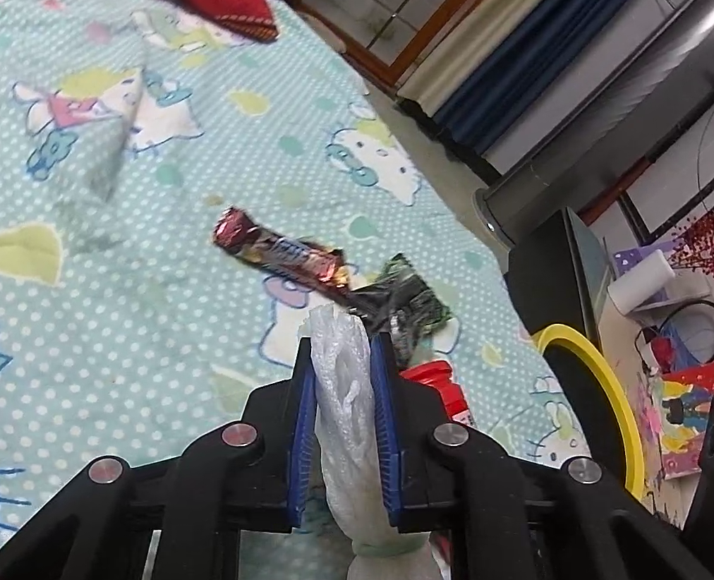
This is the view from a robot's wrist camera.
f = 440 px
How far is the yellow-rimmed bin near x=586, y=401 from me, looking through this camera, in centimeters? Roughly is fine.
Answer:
56
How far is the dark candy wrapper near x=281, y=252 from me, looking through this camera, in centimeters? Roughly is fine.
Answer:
21
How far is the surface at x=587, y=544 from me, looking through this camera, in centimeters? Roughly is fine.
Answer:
5
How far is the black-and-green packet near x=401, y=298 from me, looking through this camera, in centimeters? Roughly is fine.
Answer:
23
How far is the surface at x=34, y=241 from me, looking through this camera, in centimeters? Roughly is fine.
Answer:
14
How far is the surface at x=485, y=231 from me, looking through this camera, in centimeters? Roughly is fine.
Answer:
185
